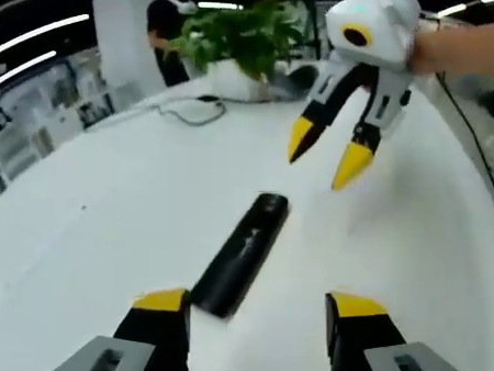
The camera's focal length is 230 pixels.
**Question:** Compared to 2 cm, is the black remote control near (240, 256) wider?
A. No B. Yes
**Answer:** B. Yes

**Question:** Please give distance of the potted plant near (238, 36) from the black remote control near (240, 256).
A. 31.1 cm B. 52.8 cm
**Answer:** B. 52.8 cm

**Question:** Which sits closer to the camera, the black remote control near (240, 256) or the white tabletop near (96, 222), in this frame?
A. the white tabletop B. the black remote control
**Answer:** B. the black remote control

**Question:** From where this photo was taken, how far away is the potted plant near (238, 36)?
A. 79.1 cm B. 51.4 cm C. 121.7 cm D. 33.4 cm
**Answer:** B. 51.4 cm

